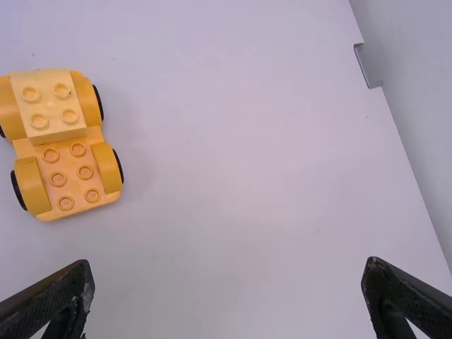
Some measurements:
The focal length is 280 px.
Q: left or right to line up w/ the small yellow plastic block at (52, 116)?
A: left
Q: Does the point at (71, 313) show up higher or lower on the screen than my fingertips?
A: lower
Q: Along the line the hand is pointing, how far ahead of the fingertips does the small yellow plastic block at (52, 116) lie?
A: 89 millimetres
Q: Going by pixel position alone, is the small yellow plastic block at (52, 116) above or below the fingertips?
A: above
